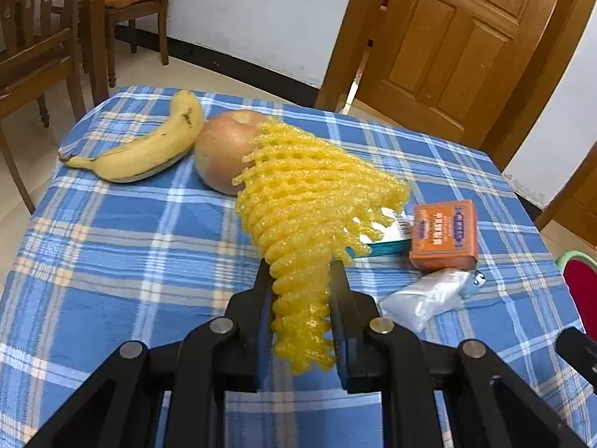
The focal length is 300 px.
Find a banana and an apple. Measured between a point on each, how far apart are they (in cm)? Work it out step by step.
Banana: pixel (147, 148), depth ≈ 21.3 cm
Apple: pixel (225, 150), depth ≈ 20.3 cm
Gap in the image plane ≈ 6.9 cm
Depth gap = 21.3 - 20.3 = 1.0 cm
Distance = sqrt(gap in the image plane^2 + depth gap^2) = sqrt(6.9^2 + 1.0^2) = 7.0 cm
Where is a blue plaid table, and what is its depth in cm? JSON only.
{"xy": [122, 239], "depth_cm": 18.4}
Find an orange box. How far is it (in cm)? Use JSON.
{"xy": [445, 231], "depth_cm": 20.0}
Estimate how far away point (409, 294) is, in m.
0.184
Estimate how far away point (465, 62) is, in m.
1.277
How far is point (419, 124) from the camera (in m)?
1.579
